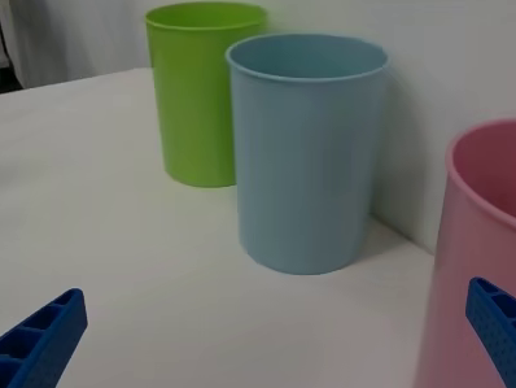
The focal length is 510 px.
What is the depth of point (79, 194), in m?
0.689
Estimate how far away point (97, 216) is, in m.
0.645
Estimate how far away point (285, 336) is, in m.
0.474
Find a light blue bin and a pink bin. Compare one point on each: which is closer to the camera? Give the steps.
Light blue bin: pixel (306, 151), depth: about 48.1 cm
Pink bin: pixel (486, 384), depth: about 31.1 cm
Depths: 31.1 < 48.1
Closer to the camera: pink bin
